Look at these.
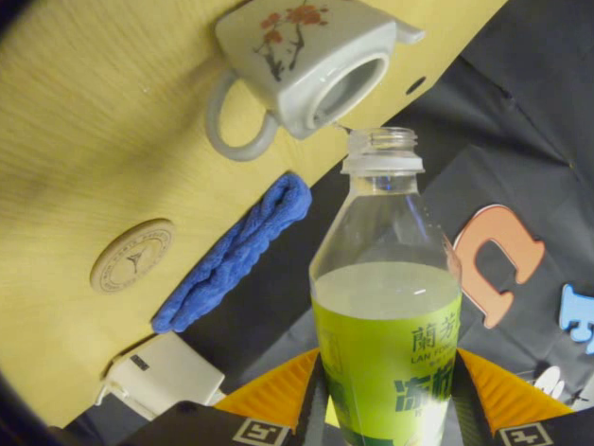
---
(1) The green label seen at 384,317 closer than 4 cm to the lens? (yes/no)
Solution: No
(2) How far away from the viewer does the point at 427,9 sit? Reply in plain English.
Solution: I'd say 26.1 cm.
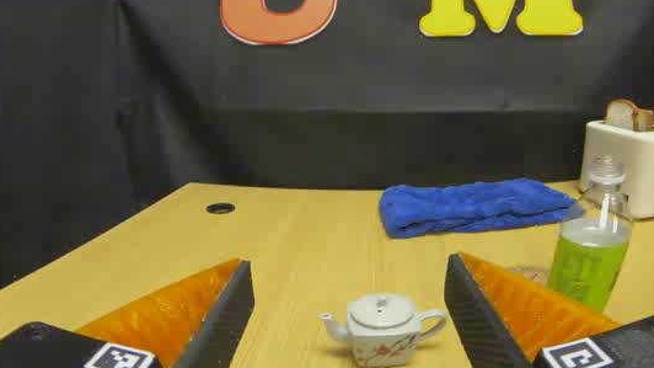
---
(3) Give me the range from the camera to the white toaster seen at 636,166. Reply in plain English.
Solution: The white toaster seen at 636,166 sits about 45.7 cm away.
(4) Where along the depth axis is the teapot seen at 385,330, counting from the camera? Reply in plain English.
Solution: 27.5 cm or so.
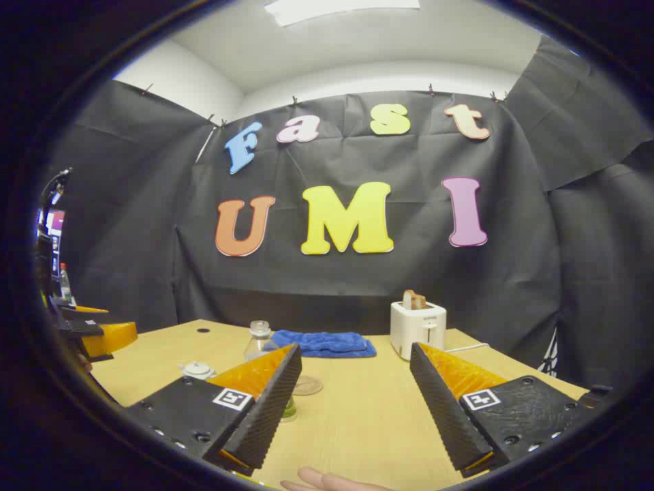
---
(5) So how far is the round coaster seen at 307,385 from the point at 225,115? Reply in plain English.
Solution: I'd say 214.3 cm.
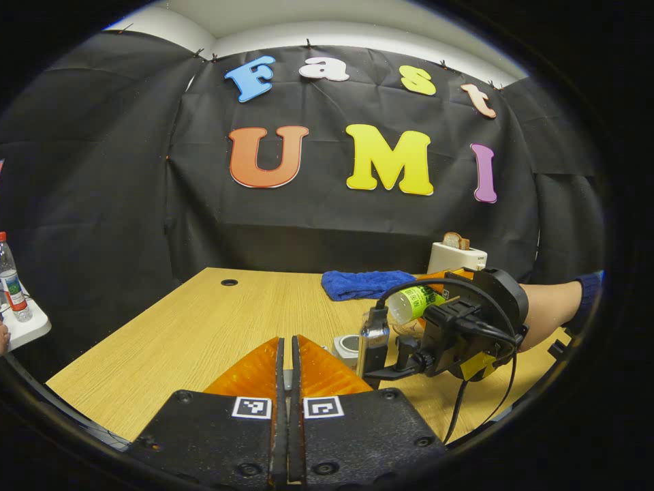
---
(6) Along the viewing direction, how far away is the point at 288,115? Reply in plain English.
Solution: Somewhere near 68.1 cm.
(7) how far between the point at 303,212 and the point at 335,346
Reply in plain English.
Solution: Around 52.6 cm.
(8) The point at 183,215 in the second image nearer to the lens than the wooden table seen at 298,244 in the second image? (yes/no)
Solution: No
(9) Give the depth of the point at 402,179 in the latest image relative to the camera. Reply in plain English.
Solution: 71.2 cm from the camera.
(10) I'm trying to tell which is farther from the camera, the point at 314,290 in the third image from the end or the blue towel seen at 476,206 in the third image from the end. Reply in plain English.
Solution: The blue towel seen at 476,206 in the third image from the end is the farther one.
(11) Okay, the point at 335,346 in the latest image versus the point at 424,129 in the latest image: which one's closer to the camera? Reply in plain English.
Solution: The point at 335,346 in the latest image is in front.
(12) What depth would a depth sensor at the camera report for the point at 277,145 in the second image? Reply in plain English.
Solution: Approximately 77.7 cm.
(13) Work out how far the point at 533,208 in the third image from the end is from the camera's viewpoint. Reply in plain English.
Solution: I'd say 54.6 cm.
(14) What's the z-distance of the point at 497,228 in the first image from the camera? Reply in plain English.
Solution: The camera is 72.2 cm from the point at 497,228 in the first image.
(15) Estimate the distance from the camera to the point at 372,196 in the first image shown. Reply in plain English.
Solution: The point at 372,196 in the first image shown sits about 11.0 cm away.
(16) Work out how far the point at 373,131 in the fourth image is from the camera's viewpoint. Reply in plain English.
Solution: 69.1 cm from the camera.
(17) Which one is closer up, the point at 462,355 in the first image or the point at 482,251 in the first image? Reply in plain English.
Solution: The point at 462,355 in the first image is closest.
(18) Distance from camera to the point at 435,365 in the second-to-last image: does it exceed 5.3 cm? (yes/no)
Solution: Yes
